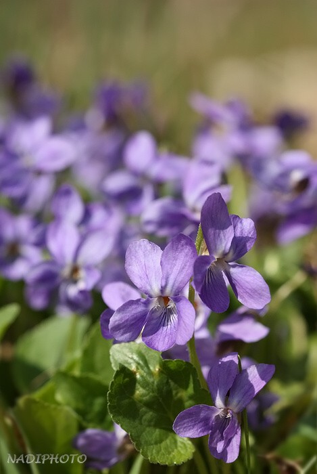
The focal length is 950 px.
(1) Range to the green leaf near x=153, y=401? Roughly is fine. Answer in a sentence.
Solution: The range from the camera to the green leaf near x=153, y=401 is 19 cm.
(2) How far is the green stem near x=191, y=340 from where the picture was taken? Roughly is fine. Tell me briefly.
Solution: The green stem near x=191, y=340 sits 19 cm from the camera.
(3) How far into the scene is the pair of upper petals near x=161, y=265, counting from the camera? Roughly is fine. Answer in a sentence.
Solution: The estimated depth of the pair of upper petals near x=161, y=265 from the camera is 18 cm.
(4) How far is the lower petal of violet near x=161, y=327 from me, looking through this camera? Roughly is fine. Answer in a sentence.
Solution: As far as I can tell, the lower petal of violet near x=161, y=327 is 18 cm from the camera.
(5) How much farther from the viewer is the point at x=97, y=402 than the point at x=178, y=291? Roughly is fine. Answer in a sentence.
Solution: The depth gap between the point at x=178, y=291 and the farther point at x=97, y=402 is 4 cm.
(6) does the point at x=220, y=289 sit further than 30 cm away from the lens
Write 1 for yes and 0 for no.
Solution: 0
(7) What's the range from the camera to the dark purple flower near x=224, y=259? Roughly is fine. Answer in a sentence.
Solution: The depth at the dark purple flower near x=224, y=259 is 19 cm.
